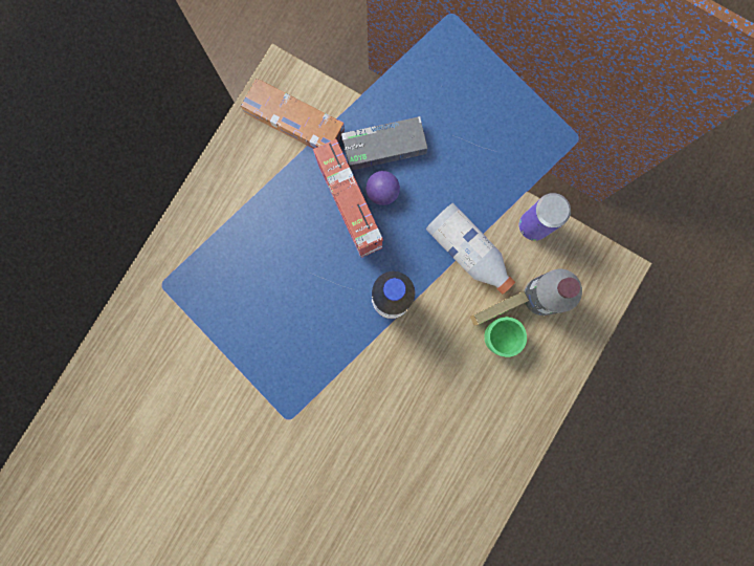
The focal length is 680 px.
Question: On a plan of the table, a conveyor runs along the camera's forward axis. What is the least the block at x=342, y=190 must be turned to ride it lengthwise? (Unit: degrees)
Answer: 26°

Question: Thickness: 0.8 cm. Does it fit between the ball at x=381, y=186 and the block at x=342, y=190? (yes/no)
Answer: Yes

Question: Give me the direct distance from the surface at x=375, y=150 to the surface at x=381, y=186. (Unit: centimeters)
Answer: 7.0 cm

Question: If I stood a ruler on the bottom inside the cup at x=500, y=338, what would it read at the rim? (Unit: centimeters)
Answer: 4.5 cm

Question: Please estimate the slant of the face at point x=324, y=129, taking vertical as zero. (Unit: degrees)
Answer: 90°

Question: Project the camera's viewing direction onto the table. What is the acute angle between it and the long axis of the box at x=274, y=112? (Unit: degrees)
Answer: 63°

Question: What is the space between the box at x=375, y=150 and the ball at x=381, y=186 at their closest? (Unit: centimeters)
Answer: 2.0 cm

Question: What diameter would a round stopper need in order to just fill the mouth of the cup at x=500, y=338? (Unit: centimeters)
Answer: 5.5 cm

